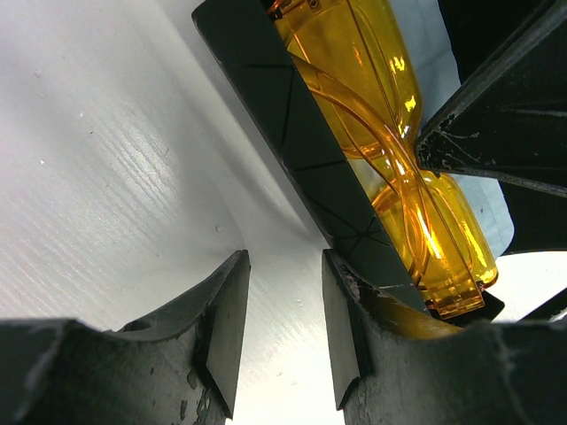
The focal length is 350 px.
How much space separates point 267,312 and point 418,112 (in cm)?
10.8

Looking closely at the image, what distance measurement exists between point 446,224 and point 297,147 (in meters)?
0.076

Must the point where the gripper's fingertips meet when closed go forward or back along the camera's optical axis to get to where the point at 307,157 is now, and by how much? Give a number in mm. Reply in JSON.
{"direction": "back", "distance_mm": 32}

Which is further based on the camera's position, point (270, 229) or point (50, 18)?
point (270, 229)

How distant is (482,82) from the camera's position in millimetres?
98

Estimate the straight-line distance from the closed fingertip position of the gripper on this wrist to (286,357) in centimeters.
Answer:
5.8

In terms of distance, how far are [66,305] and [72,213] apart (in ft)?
0.132

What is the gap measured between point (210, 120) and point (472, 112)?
0.089m

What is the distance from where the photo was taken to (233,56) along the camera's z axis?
0.339 feet

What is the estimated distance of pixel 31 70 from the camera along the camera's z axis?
0.112 meters

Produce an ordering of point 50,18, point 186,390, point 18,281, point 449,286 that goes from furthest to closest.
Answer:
point 449,286
point 18,281
point 50,18
point 186,390

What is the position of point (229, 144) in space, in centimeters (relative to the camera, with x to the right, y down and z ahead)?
(-2.3, -2.6, 13.3)

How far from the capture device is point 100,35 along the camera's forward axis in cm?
11.3

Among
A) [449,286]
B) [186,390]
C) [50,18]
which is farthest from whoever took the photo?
[449,286]

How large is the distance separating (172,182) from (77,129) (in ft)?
0.120

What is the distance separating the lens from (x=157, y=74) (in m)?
0.120

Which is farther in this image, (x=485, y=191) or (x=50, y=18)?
(x=485, y=191)

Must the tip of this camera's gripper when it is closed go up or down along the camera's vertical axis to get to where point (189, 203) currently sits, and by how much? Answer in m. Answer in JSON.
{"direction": "up", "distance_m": 0.023}

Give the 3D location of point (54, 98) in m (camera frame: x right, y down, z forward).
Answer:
(-0.080, -0.038, 0.116)

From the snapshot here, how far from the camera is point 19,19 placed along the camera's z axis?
108 mm

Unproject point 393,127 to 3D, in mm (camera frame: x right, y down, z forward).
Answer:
(40, -32, 131)

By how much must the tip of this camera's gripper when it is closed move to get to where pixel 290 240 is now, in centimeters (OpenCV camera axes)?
(0.3, -0.7, 0.3)

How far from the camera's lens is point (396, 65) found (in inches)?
5.02

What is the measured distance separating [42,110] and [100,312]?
0.269ft

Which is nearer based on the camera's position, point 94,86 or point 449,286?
point 94,86

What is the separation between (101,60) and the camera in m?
0.116

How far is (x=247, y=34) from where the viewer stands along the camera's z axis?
0.328 ft
